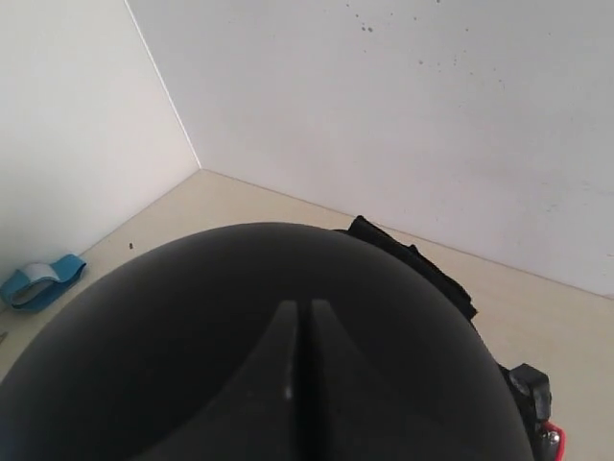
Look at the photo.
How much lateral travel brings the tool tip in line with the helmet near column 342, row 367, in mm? Right: 7 mm.
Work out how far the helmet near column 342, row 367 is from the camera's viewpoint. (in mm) About 86 mm.
